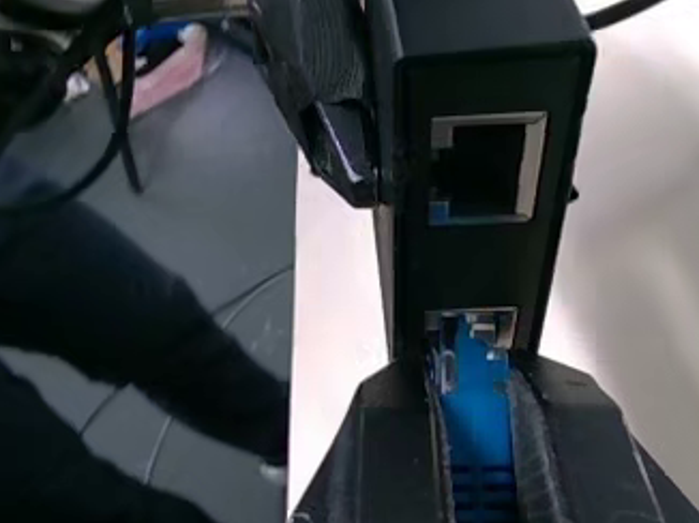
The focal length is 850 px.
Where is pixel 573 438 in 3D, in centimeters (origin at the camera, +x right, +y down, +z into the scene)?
(1.9, 1.5, 7.1)

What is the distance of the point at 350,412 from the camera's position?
7.8 centimetres

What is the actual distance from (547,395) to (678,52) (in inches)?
9.19

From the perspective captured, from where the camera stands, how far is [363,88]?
0.332 feet

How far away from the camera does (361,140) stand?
0.329 feet

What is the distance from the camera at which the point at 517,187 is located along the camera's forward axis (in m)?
0.09

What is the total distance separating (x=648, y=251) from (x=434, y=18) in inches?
6.58

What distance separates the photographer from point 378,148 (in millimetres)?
99

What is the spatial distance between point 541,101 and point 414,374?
0.097 feet

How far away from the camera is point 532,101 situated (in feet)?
0.27

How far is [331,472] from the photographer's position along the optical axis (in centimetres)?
7.2

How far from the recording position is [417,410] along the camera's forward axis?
0.252ft

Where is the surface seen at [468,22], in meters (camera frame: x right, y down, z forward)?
(0.011, -0.023, 0.081)

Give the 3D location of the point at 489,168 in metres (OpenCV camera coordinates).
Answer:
(0.014, -0.009, 0.085)

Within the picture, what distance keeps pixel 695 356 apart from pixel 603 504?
0.495 ft

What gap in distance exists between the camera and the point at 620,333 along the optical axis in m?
0.22

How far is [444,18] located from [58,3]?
0.753 feet
